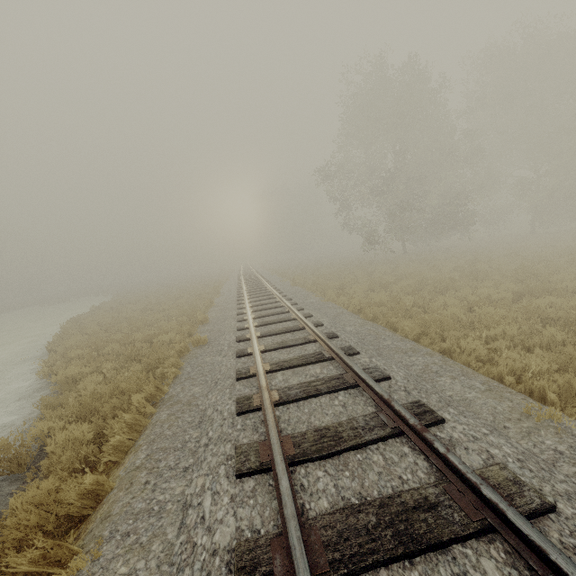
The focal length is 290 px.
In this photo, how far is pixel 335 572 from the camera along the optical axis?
79.2 inches

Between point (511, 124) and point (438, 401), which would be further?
point (511, 124)

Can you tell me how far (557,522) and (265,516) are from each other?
2.29 meters

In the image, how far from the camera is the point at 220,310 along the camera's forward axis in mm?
14094

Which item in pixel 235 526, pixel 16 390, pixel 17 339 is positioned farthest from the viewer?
pixel 17 339

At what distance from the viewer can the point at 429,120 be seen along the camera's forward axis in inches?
987

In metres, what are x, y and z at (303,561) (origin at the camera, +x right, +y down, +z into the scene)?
(0.11, 1.85, 1.95)

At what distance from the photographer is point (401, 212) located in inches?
927

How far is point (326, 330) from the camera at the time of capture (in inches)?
305

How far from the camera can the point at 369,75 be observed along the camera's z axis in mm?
22797

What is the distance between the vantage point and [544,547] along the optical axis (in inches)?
71.6

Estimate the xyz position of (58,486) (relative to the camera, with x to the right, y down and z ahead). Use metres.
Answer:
(-3.06, 2.64, 3.83)

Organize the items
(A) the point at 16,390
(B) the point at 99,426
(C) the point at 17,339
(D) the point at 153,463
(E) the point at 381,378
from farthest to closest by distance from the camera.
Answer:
(C) the point at 17,339 > (A) the point at 16,390 > (B) the point at 99,426 > (E) the point at 381,378 > (D) the point at 153,463

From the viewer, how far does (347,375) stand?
486 centimetres

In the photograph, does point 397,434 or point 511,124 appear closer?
point 397,434

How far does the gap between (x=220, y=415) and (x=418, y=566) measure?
3.09 meters

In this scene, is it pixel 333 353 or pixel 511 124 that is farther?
pixel 511 124

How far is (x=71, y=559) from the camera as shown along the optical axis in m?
2.77

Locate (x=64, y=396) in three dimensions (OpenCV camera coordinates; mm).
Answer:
(-5272, 2557, 6789)

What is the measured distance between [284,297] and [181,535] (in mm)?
11536

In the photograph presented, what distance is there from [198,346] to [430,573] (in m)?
7.64

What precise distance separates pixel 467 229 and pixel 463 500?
88.2 feet
